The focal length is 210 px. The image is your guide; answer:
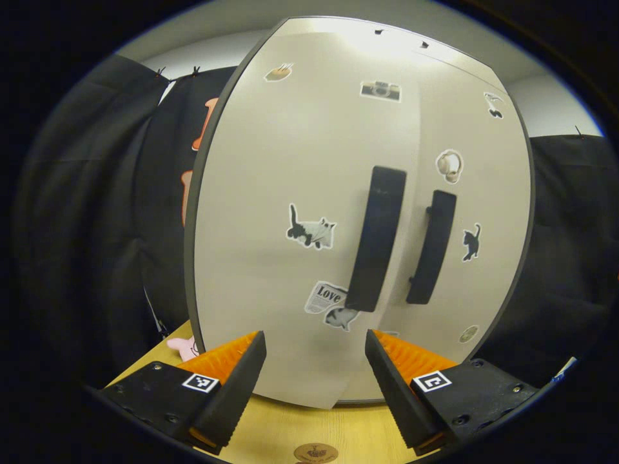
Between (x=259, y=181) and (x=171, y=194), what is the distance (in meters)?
0.736

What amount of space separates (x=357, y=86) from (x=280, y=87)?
3.68 inches

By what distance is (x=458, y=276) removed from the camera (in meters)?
0.218

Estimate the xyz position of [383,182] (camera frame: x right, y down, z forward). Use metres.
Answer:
(0.062, -0.048, 0.163)

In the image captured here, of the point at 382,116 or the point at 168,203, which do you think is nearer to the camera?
the point at 382,116

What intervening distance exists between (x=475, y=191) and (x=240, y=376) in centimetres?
31.8

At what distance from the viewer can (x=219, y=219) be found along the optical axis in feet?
0.732

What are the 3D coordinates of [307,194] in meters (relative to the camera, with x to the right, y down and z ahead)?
(-0.002, -0.044, 0.210)

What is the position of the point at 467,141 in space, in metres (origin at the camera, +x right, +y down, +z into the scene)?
(0.209, -0.139, 0.188)

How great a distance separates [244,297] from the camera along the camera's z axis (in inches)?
9.25

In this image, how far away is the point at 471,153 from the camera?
0.625 feet

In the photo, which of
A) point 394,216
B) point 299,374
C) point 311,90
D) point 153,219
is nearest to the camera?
point 394,216

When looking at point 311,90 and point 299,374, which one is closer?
point 311,90

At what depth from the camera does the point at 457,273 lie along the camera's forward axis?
218 millimetres

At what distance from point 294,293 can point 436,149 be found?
26.0 centimetres

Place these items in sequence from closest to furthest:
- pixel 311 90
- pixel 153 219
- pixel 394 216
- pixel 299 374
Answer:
pixel 394 216 < pixel 311 90 < pixel 299 374 < pixel 153 219

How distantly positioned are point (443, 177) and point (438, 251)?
0.331 ft

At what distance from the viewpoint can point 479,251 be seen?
0.692 feet

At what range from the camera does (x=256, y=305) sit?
23.5 centimetres

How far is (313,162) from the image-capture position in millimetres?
204

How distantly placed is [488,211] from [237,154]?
1.089 feet

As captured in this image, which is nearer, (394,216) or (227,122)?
(394,216)

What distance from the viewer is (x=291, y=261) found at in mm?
222
